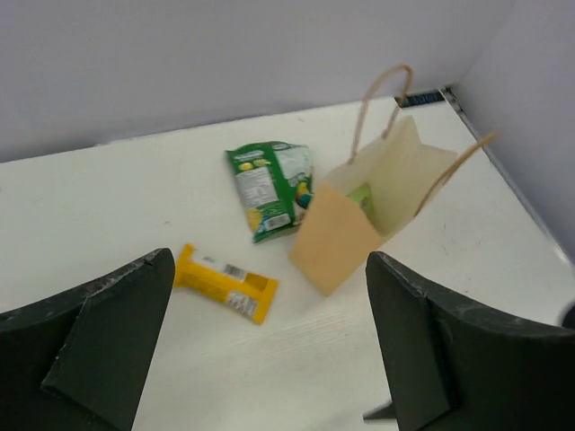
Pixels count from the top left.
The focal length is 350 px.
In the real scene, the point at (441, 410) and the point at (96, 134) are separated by 61.9 cm, point to point.
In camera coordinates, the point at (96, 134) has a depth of 56.7 cm.
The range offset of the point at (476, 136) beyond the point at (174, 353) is 26.3 cm.
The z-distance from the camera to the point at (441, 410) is 8.0 cm.
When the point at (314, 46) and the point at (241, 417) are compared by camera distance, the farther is the point at (314, 46).
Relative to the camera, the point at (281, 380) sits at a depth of 44.3 cm.
